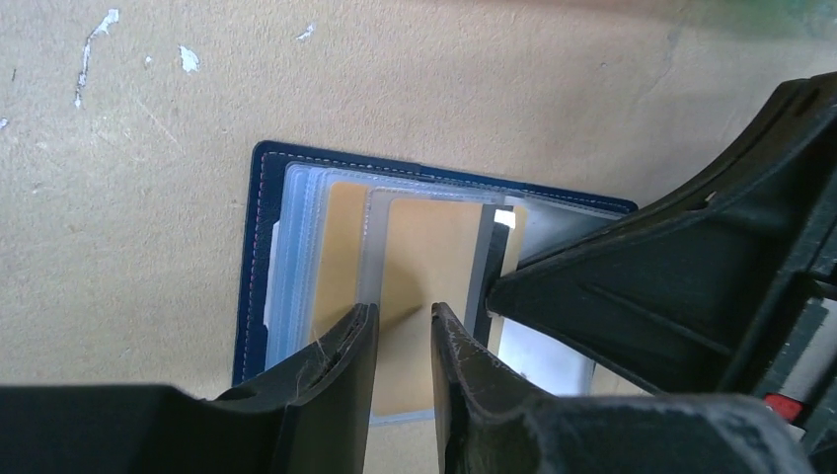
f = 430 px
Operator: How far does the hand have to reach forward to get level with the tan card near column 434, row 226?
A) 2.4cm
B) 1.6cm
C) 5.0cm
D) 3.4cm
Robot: D) 3.4cm
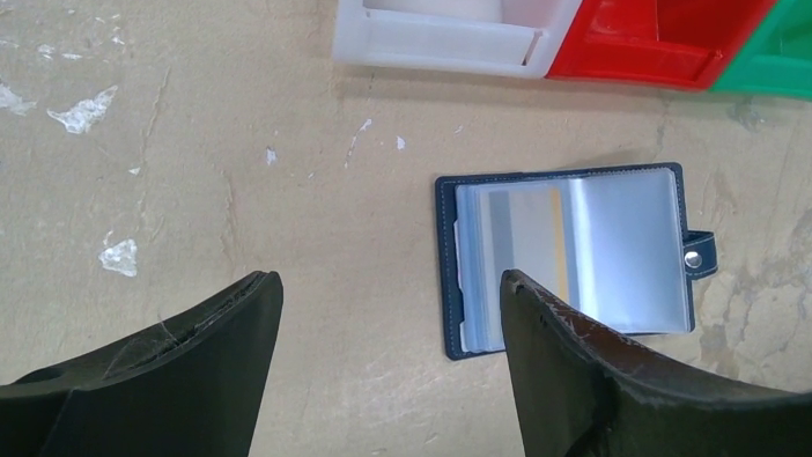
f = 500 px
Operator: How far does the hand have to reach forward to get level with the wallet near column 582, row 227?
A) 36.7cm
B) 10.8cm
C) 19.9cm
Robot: B) 10.8cm
